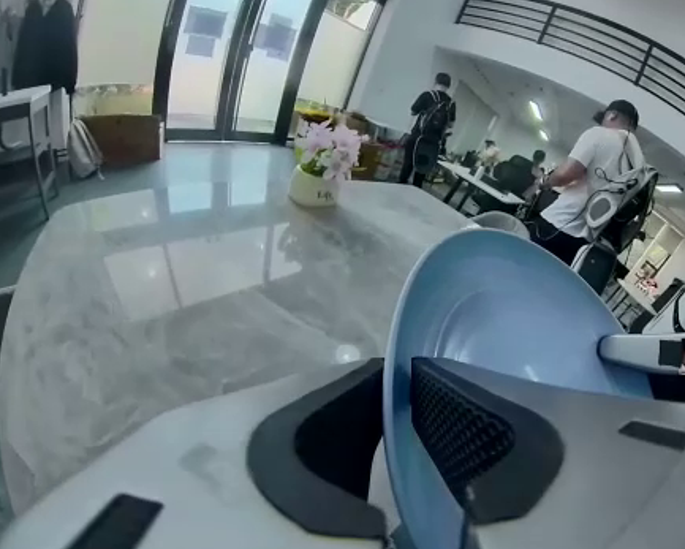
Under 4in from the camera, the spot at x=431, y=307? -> nope
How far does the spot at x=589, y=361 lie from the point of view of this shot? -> 4.8in
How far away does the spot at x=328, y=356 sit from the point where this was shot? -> 11.7in
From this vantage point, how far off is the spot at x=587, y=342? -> 5.0in
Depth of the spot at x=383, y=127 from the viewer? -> 122.8in
